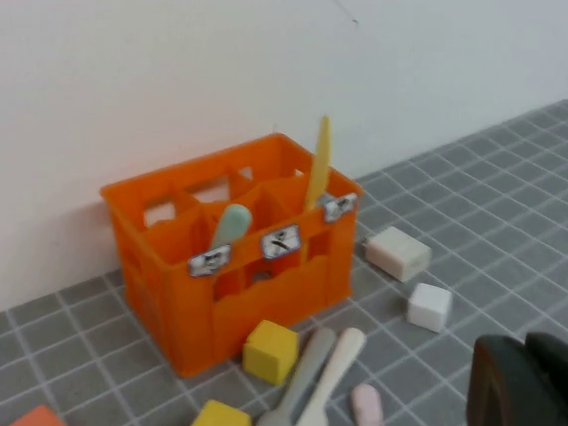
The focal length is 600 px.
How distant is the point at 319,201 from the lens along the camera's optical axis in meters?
0.580

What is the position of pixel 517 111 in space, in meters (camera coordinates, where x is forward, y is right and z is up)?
(1.017, 0.391, 0.170)

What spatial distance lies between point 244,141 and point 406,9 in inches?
10.28

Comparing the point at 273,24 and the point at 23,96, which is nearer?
the point at 23,96

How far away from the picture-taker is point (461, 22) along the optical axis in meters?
0.816

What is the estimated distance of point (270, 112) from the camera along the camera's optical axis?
676 mm

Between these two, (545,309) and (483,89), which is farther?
(483,89)

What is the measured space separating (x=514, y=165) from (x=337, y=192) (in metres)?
0.453

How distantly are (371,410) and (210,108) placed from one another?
1.098 feet

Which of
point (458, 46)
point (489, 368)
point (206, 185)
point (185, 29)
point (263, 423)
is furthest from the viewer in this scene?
point (458, 46)

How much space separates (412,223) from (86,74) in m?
0.454

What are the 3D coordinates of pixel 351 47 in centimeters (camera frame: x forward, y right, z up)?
(70.7, 7.8, 19.4)

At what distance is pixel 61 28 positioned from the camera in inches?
19.36

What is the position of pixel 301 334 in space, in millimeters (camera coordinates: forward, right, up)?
(583, 17, -119)

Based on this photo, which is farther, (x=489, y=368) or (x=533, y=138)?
(x=533, y=138)

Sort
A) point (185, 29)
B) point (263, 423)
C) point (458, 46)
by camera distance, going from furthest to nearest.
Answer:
point (458, 46), point (185, 29), point (263, 423)

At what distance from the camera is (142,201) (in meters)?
0.579

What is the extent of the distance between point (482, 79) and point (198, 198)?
50.9cm

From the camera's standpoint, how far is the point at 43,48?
0.492 meters

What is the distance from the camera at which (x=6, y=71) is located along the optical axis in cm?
48.4

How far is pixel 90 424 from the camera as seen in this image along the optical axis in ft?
1.612

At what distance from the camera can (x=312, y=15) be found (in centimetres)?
64.5

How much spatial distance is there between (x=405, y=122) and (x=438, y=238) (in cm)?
18.2
